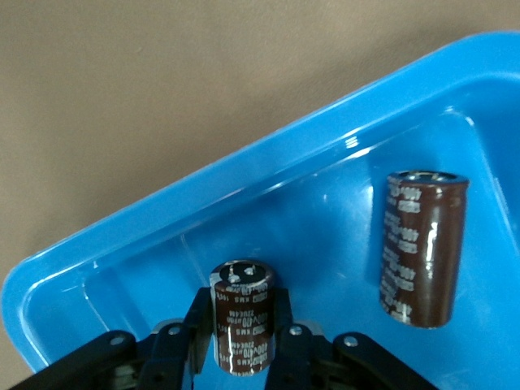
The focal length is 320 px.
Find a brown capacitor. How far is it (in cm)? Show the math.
Position in the image: (242, 333)
Opposite edges: (240, 260), (245, 375)
Size in the image = √((245 - 240)² + (375 - 260)²) = 115 px
Real size ≈ 5.2 cm
Distance from the camera = focal length · real size / size in the image = 320 · 5.2 / 115 = 14.5 cm
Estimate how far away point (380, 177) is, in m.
0.143
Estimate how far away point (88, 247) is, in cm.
13.6
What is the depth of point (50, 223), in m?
0.173
